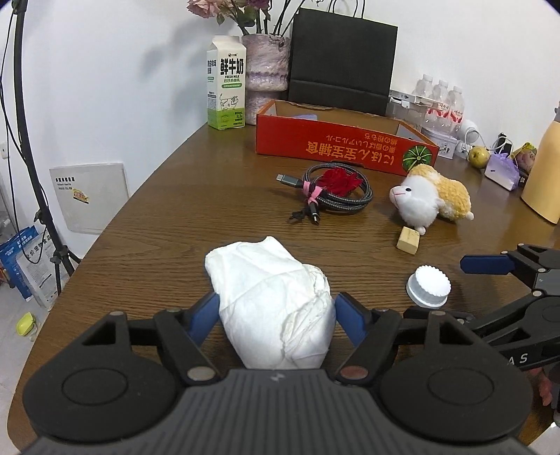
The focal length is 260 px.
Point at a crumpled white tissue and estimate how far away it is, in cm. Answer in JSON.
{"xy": [273, 300], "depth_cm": 13.9}
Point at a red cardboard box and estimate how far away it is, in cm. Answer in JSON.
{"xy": [345, 147], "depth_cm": 40.3}
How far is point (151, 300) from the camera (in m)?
0.173
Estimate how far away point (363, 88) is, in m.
0.543
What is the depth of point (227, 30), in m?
0.547
